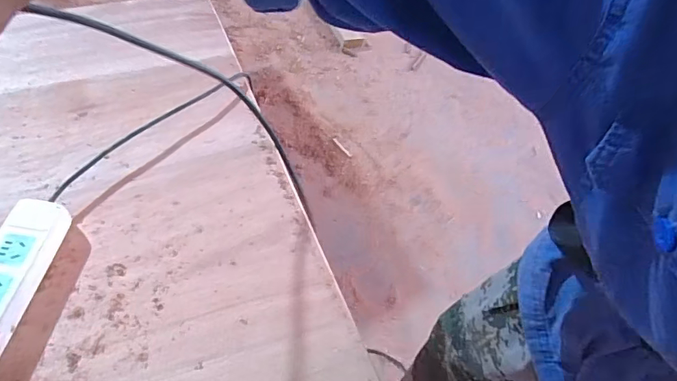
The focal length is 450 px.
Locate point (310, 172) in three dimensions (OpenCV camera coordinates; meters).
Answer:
(-0.114, -0.070, 1.712)

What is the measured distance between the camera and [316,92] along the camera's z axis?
1.945 meters

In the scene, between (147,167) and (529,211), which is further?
(529,211)

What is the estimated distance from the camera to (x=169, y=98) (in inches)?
23.21

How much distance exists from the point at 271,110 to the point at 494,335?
58.17 inches

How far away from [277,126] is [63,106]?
4.211 ft

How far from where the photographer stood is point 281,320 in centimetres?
44.0

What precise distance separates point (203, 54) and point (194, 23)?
7.5 centimetres

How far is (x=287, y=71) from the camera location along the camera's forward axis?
2.011 metres

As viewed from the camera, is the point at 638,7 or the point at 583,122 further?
the point at 583,122

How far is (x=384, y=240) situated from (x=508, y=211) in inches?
17.64

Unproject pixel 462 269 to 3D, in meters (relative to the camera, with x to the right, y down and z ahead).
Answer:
(0.388, 0.254, 1.522)

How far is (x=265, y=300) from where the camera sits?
44.9 centimetres

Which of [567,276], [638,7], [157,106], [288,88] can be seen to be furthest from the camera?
[288,88]

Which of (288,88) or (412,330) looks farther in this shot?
(288,88)

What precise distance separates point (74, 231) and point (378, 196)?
50.43 inches

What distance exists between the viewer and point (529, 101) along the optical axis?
0.295 m

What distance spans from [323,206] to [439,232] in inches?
16.07

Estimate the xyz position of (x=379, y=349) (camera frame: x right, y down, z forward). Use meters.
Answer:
(0.113, 0.468, 1.370)

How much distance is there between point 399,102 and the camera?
6.199 feet

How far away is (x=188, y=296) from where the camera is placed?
43.8 centimetres

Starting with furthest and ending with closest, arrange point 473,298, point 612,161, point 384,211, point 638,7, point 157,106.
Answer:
1. point 384,211
2. point 473,298
3. point 157,106
4. point 612,161
5. point 638,7

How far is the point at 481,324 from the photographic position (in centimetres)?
62.4
